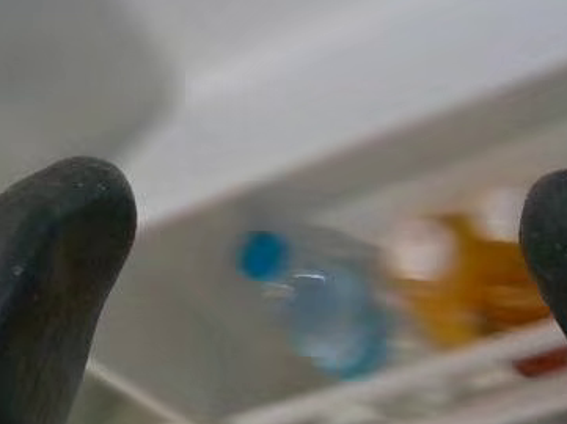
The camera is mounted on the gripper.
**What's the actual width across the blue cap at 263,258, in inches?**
1.2

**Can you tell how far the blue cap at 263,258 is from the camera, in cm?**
41.7

